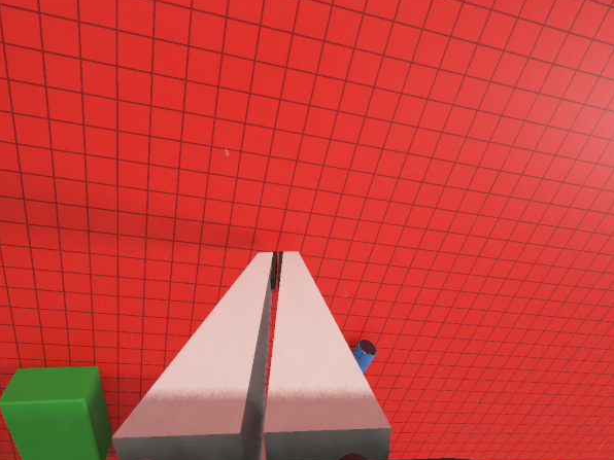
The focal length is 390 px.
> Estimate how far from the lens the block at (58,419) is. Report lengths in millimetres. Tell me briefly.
Close to 174 mm.
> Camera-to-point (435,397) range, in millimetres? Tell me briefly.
Close to 237 mm.
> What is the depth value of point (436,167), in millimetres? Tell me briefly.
Somewhere near 156 mm.
